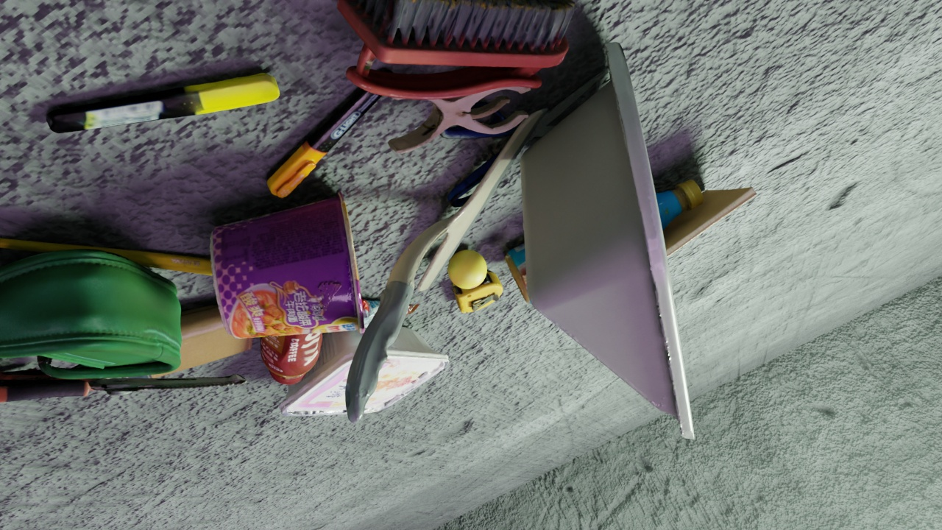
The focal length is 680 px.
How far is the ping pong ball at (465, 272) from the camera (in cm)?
69.1
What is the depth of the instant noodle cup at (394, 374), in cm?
77.6
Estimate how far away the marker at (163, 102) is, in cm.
38.3
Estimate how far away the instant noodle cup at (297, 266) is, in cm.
50.5
